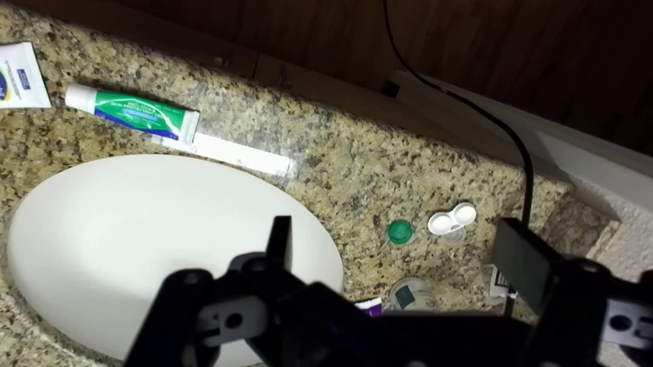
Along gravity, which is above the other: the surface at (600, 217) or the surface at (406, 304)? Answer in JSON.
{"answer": "surface at (600, 217)"}
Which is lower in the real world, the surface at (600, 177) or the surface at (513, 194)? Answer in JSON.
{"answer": "surface at (513, 194)"}
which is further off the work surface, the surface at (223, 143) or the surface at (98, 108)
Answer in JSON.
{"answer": "surface at (98, 108)"}
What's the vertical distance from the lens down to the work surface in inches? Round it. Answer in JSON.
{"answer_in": 16}
